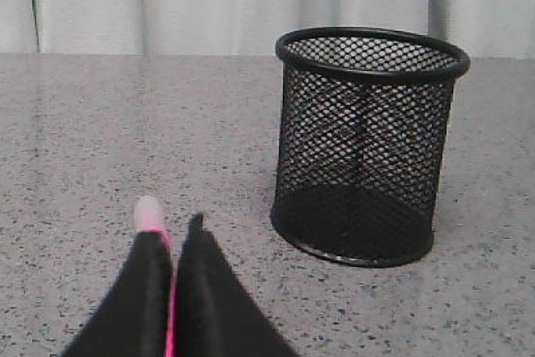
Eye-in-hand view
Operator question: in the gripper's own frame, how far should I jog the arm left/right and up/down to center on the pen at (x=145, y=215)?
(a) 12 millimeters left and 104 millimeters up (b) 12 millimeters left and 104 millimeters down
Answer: (b)
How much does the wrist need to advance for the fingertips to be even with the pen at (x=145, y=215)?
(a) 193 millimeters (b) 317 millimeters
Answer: (a)
